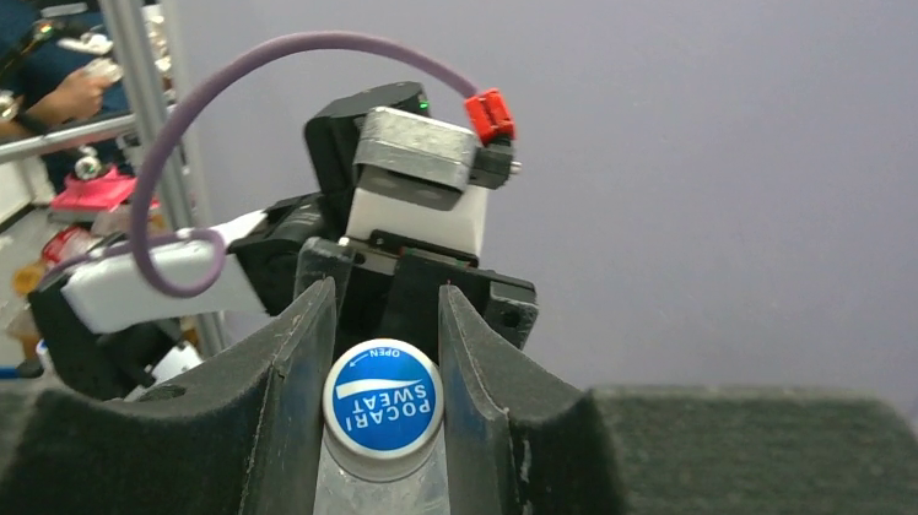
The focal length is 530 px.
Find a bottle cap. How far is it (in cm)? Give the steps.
Pixel: (384, 391)
Edge pixels: (383, 339), (383, 481)
Size in pixels = 481 - 339 = 142 px
Real size ≈ 3.2 cm
Distance from the camera = focal length · real size / size in pixels = 530 · 3.2 / 142 = 11.9 cm
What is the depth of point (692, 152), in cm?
60.1
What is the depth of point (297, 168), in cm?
70.0
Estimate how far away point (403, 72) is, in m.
0.616
